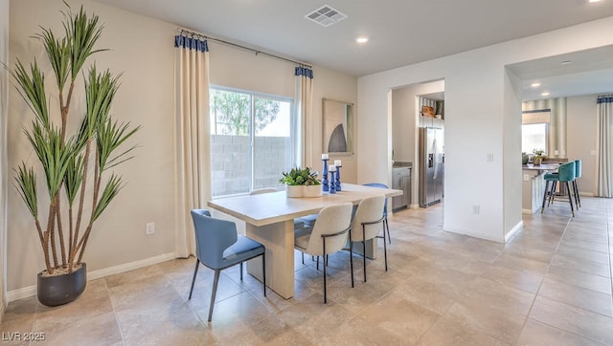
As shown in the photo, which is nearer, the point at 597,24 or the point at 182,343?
the point at 182,343

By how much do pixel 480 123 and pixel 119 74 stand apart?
450cm

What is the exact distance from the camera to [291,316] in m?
2.15

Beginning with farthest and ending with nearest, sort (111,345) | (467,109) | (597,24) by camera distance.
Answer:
(467,109), (597,24), (111,345)

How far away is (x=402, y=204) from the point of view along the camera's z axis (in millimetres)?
5914

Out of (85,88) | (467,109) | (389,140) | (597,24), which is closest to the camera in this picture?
(85,88)

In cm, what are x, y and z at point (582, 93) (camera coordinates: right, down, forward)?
(688, -199, 704)

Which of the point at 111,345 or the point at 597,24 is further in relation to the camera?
the point at 597,24

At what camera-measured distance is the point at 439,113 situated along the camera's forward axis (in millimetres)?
7016

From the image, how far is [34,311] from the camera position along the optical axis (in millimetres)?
2244

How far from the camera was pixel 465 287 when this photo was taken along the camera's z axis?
2.60 metres

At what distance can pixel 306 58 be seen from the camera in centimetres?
442

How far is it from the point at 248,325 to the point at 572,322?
2342 millimetres

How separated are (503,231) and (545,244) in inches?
19.7

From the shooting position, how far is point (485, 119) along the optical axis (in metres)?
3.94

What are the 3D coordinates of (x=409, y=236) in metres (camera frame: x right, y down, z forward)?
(1.50, 0.93, 4.13)

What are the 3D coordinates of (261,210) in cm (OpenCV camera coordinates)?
(-37, 31, 228)

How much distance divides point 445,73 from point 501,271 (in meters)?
2.90

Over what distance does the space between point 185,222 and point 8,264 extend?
56.9 inches

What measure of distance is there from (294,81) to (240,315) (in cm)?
343

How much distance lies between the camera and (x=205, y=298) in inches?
95.3

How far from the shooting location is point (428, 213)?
5586 mm
